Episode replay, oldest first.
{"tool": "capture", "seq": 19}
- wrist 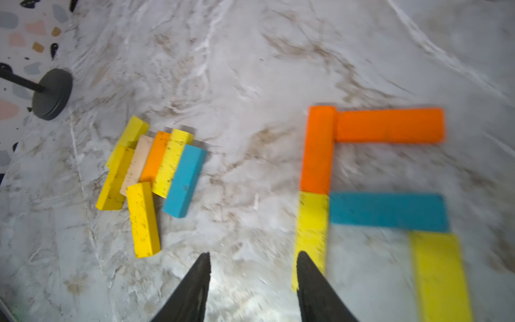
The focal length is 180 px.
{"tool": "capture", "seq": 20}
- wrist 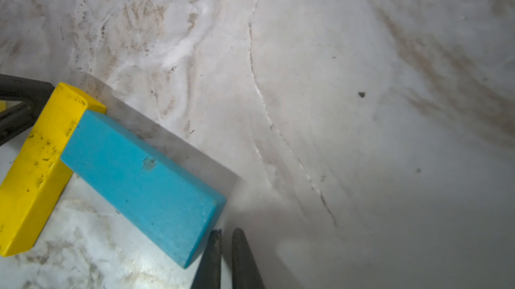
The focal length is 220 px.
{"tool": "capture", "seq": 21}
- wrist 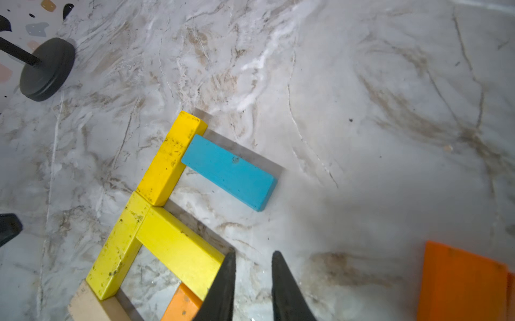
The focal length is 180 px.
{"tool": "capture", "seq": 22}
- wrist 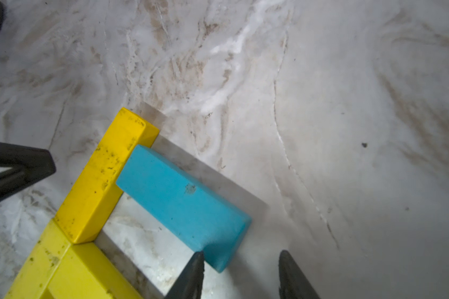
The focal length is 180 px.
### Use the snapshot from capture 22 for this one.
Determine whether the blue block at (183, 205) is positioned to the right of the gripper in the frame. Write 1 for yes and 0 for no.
0

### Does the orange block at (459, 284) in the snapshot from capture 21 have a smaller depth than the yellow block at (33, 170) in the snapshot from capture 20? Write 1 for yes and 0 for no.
1

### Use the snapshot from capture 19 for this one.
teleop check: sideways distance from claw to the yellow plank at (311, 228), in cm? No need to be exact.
6 centimetres to the right.

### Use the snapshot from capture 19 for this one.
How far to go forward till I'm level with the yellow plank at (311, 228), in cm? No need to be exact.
7 centimetres.

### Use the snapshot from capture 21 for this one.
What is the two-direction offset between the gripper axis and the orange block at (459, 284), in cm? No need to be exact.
11 centimetres to the right / 1 centimetre down.

